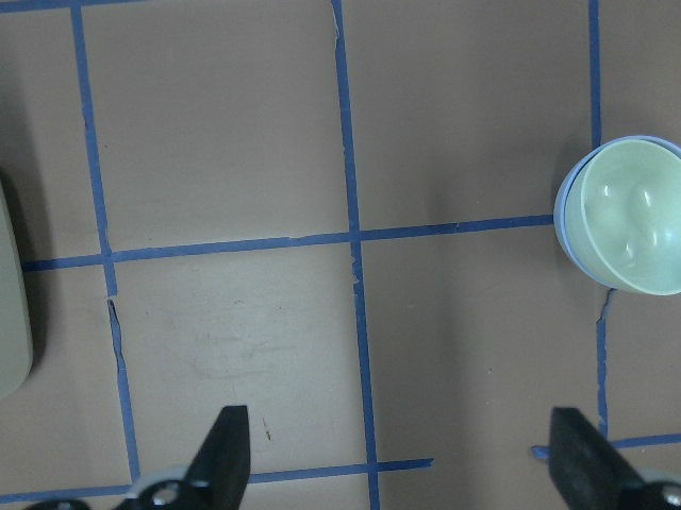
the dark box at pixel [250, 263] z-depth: not in frame
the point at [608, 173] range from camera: 45.9cm
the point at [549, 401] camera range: 50.8cm
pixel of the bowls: [630, 218]
